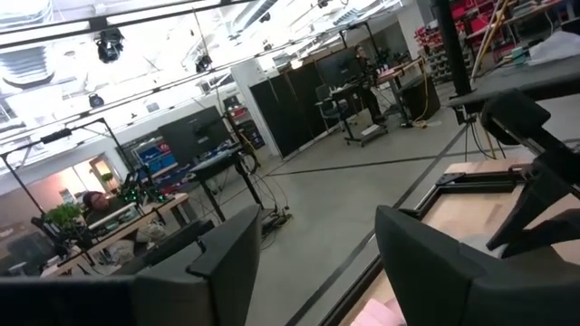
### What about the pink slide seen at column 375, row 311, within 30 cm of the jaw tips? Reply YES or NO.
NO.

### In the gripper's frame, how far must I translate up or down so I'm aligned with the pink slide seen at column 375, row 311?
Down by 31.9 cm.

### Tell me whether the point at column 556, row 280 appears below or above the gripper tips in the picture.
Below.

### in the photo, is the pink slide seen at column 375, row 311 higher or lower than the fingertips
Lower.

